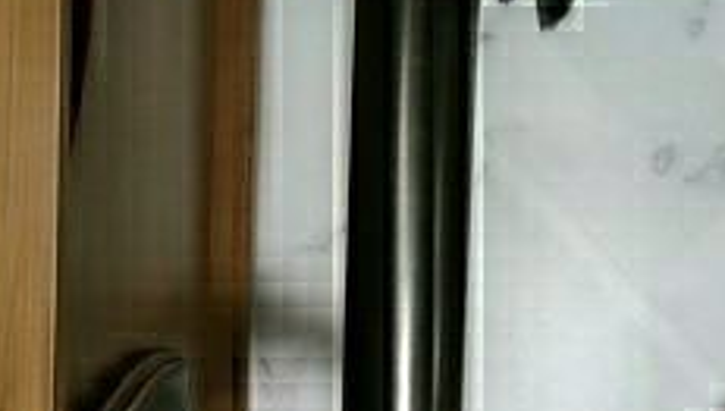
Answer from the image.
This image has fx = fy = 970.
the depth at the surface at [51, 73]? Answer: 113 millimetres
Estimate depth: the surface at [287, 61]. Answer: 237 millimetres
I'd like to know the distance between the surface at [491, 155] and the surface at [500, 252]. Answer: 24 millimetres
